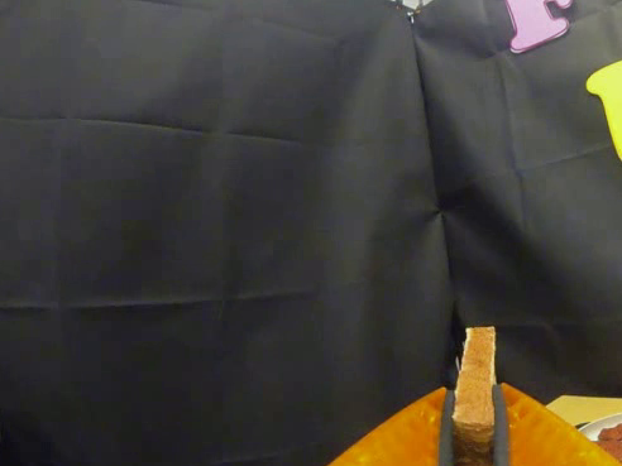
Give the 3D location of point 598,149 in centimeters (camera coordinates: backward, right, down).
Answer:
(-66.2, 55.8, -19.9)

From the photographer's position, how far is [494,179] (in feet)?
2.913

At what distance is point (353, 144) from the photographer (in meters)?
0.972

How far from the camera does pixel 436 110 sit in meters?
1.080

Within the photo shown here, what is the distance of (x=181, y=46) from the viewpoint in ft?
2.835

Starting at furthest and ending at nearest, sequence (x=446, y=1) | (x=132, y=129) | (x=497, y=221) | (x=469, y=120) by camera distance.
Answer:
1. (x=446, y=1)
2. (x=469, y=120)
3. (x=497, y=221)
4. (x=132, y=129)

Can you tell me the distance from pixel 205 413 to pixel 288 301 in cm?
30.7

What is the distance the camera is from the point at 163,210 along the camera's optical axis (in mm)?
764

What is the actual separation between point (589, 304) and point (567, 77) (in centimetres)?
59.1

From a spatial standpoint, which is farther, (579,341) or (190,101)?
(190,101)

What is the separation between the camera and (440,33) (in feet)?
3.677

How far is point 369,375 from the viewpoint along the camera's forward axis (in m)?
0.822

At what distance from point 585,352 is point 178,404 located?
0.802 meters

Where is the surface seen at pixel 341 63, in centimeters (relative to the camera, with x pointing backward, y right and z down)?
(-104.6, 5.1, -52.1)

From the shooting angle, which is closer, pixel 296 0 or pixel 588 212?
pixel 588 212

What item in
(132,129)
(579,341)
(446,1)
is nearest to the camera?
(579,341)

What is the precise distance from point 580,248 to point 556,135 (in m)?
0.295

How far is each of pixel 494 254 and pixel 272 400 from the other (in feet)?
2.011

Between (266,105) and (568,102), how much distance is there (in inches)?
26.90

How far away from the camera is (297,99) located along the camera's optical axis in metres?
0.951

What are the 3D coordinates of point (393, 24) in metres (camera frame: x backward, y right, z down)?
(-1.192, 0.210, -0.785)

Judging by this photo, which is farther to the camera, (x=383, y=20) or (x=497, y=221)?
(x=383, y=20)

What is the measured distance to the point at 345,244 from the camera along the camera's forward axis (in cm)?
88.6
